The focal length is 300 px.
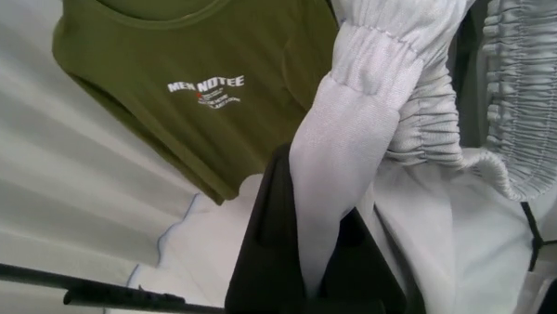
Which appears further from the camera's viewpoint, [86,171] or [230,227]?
[230,227]

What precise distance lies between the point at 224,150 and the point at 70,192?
0.74 meters

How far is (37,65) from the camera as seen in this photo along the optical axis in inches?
31.80

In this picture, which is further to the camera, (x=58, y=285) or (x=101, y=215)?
(x=101, y=215)

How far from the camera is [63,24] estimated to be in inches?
16.62

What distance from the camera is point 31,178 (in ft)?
3.09

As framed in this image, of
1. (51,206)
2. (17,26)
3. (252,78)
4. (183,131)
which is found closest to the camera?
(252,78)

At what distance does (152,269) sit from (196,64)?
125.4cm

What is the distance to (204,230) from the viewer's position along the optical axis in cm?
140.8

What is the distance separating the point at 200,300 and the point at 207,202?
1.462 feet

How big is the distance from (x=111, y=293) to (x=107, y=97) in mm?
365

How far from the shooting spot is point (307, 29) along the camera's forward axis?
1.462 ft

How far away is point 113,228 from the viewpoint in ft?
4.07

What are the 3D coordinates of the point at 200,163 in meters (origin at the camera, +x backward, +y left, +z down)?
(-0.683, 0.177, 0.014)

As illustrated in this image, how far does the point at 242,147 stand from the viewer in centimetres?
67.7

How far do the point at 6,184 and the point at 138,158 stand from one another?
16.08 inches

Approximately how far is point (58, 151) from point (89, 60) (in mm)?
653

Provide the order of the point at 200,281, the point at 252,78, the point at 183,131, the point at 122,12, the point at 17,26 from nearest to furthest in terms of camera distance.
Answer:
1. the point at 122,12
2. the point at 252,78
3. the point at 183,131
4. the point at 17,26
5. the point at 200,281

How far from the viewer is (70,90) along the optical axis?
89.0cm

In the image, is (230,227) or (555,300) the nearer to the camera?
(555,300)

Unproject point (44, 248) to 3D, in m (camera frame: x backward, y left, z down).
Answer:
(-1.049, 0.849, 0.331)

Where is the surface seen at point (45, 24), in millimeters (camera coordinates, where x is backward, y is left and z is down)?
(-784, 626, -356)

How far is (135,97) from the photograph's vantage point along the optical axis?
1.730 feet
